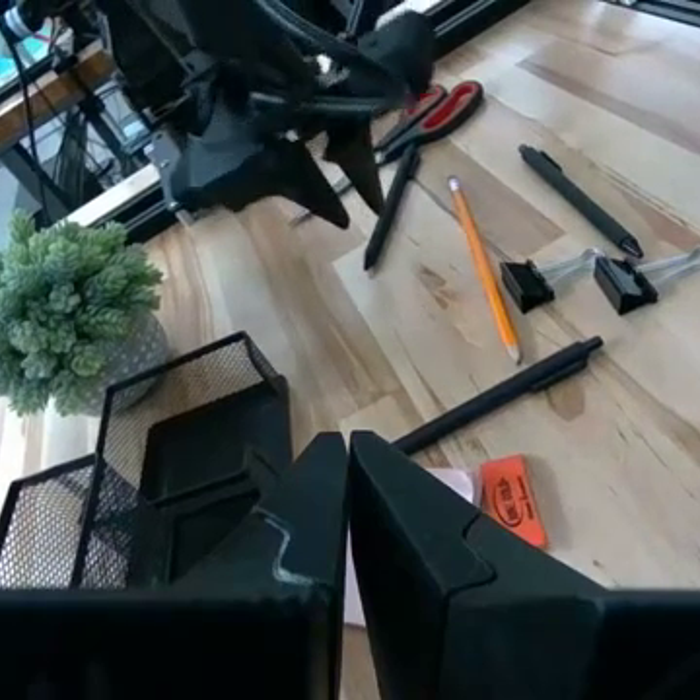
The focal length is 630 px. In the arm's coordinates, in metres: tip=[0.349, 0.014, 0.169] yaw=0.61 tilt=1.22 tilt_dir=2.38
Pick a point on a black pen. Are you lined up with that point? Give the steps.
Black pen: pixel (535, 156)
Spot straight below the gripper: below the picture
Error right in the picture: about 0.084 m
Error up in the picture: about 0.347 m
Picture right, in the arm's axes = (cos(yaw), sin(yaw)) = (cos(0.61), sin(0.61)) = (0.820, 0.573)
Picture up, in the arm's axes = (-sin(yaw), cos(yaw)) = (-0.573, 0.820)
Move = error right * picture right + error up * picture up = 0.084 * (0.820, 0.573) + 0.347 * (-0.573, 0.820) = (-0.130, 0.333) m
Goal = tip + move = (0.349, 0.014) + (-0.130, 0.333) = (0.219, 0.347) m
Length of the move = sqrt((-0.130)^2 + 0.333^2) = 0.357 m
Lined up (within 0.02 m)? 0.357 >= 0.02, so no
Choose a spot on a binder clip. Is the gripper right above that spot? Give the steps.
Binder clip: pixel (627, 280)
Spot straight below the gripper: below the picture
Error right in the picture: about 0.092 m
Error up in the picture: about 0.201 m
Picture right, in the arm's axes = (cos(yaw), sin(yaw)) = (cos(0.61), sin(0.61)) = (0.820, 0.573)
Picture up, in the arm's axes = (-sin(yaw), cos(yaw)) = (-0.573, 0.820)
Move = error right * picture right + error up * picture up = 0.092 * (0.820, 0.573) + 0.201 * (-0.573, 0.820) = (-0.040, 0.218) m
Goal = tip + move = (0.349, 0.014) + (-0.040, 0.218) = (0.309, 0.232) m
Length of the move = sqrt((-0.040)^2 + 0.218^2) = 0.222 m
Lined up (within 0.02 m)? 0.222 >= 0.02, so no
